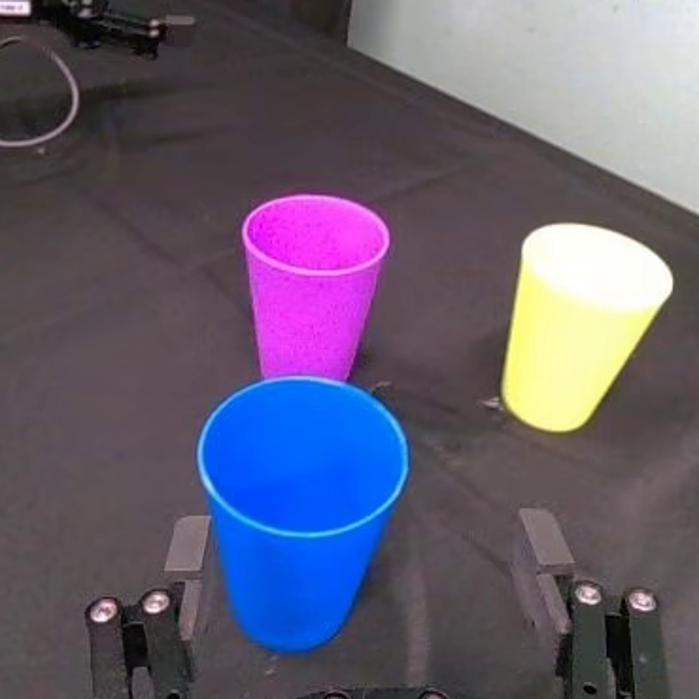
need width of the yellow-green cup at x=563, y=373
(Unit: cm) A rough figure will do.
5cm
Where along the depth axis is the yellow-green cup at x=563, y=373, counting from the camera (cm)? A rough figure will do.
32cm
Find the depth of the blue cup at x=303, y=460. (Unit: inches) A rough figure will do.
11in
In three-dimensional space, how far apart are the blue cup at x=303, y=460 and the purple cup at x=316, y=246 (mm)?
123mm
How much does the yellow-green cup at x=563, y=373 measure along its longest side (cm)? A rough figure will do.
10cm
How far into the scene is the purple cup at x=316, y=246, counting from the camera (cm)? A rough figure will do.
36cm
